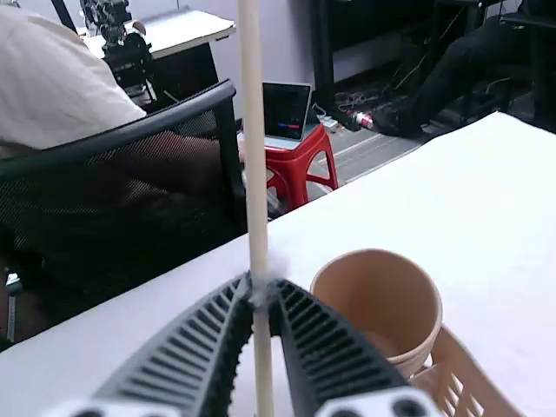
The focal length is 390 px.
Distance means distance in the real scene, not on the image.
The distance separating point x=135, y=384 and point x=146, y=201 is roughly 0.652 m.
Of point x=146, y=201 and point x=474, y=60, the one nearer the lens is point x=146, y=201.
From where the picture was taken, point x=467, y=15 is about 2.030 m away.
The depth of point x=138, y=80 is 1.377 m.
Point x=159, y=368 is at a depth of 0.087 m.
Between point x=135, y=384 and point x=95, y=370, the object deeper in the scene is point x=95, y=370.
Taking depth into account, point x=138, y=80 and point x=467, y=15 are 1.697 m apart.
